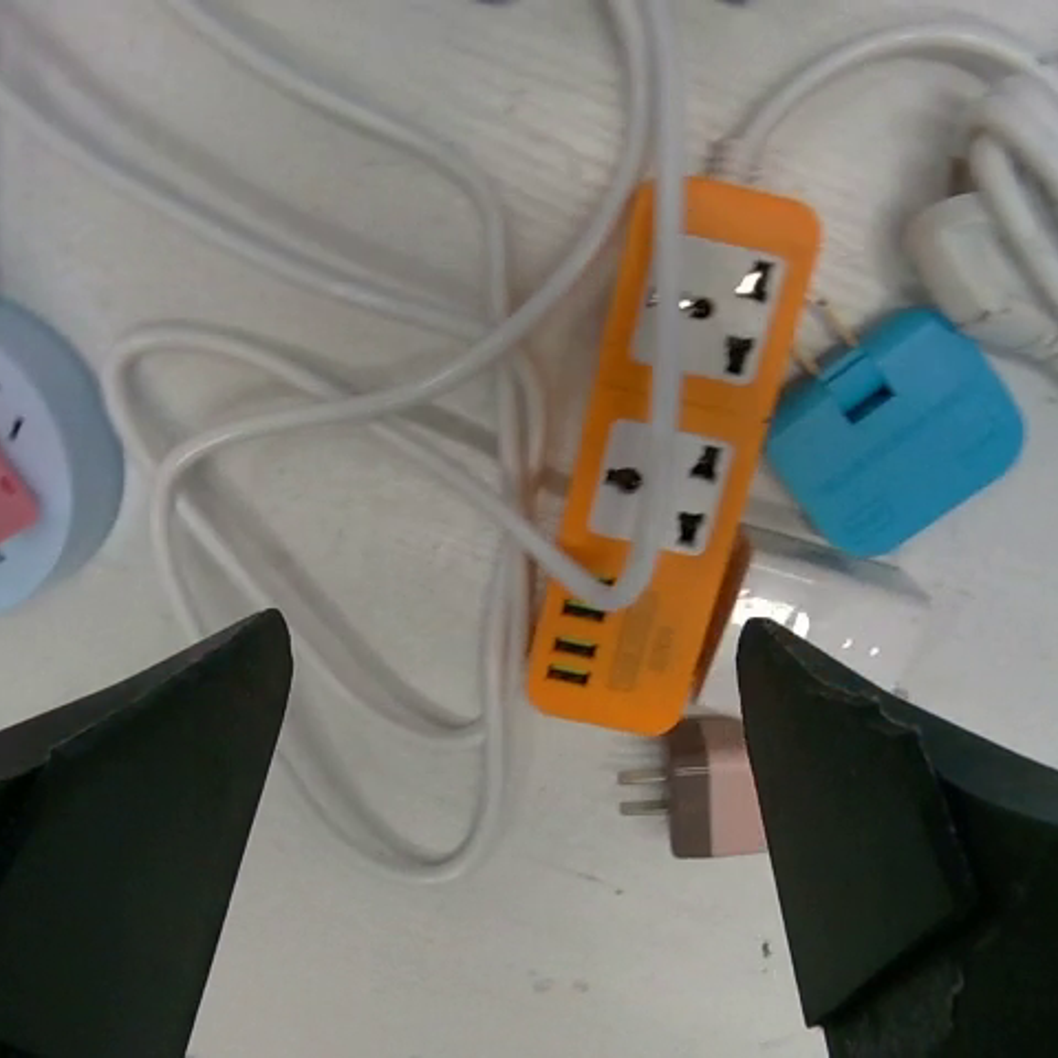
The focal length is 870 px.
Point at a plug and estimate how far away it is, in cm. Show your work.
Pixel: (907, 424)
Edges: (795, 498), (988, 366)
Size in the image = sqrt((988 - 795)^2 + (498 - 366)^2) = 234 px
Actual size: about 6.3 cm
Depth = focal length * actual size / size in the image = 870 * 6.3 / 234 = 23.4 cm
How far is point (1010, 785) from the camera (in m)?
0.079
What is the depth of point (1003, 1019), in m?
0.070
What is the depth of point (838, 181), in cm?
24.0
